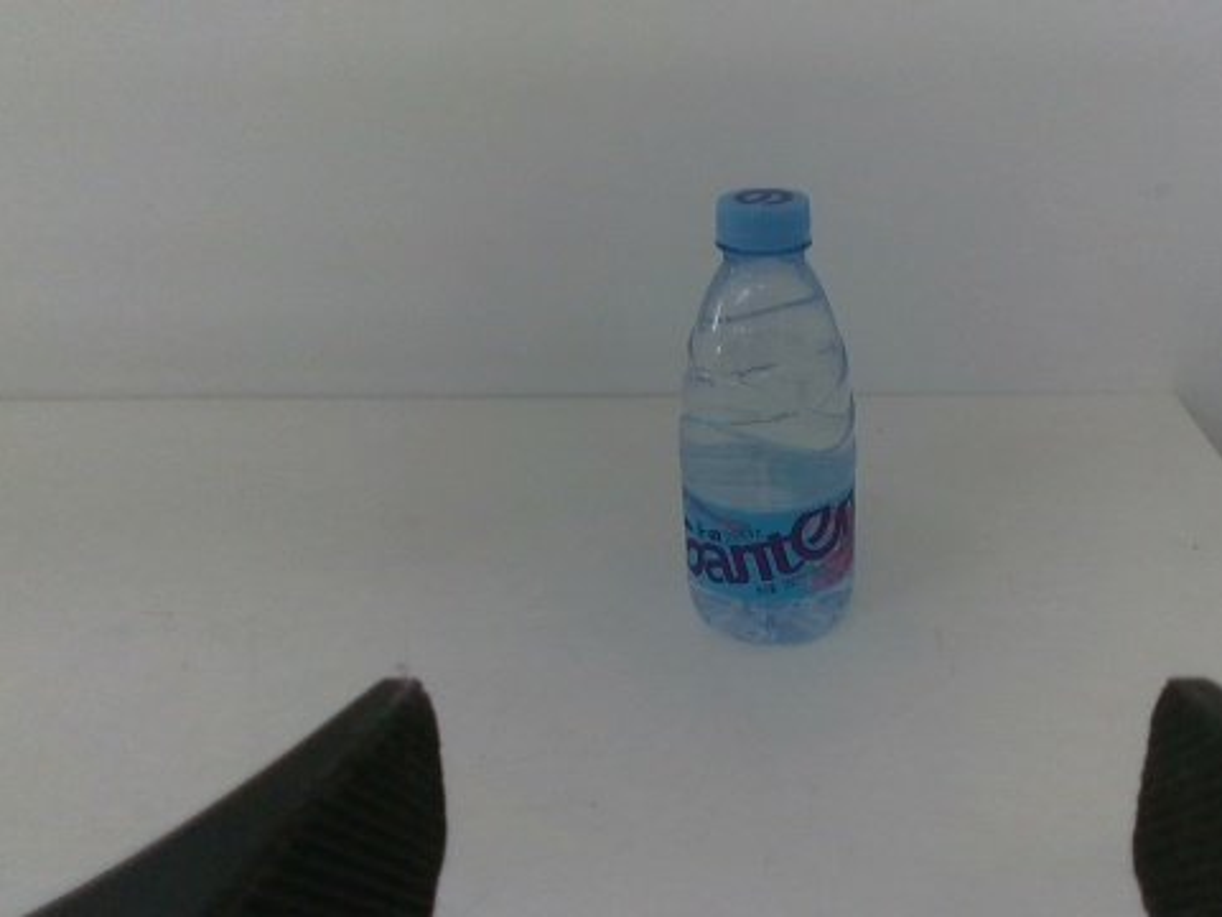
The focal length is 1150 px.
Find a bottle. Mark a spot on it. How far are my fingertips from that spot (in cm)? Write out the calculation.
Where the fingertips would meet: pixel (785, 774), depth ≈ 11.9 cm
Bottle: pixel (767, 403), depth ≈ 40.0 cm
Ahead = object depth − fingertip depth = 40.0 − 11.9 = 28.1 cm
Right of the fingertips ≈ 1.1 cm
Down from the fingertips ≈ -5.3 cm
Straight-line distance = √(ahead² + right² + down²) = √(28.1² + 1.1² + (-5.3)²) = 28.6 cm
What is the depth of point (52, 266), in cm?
63.8
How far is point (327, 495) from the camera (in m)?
0.559
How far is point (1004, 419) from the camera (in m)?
0.630
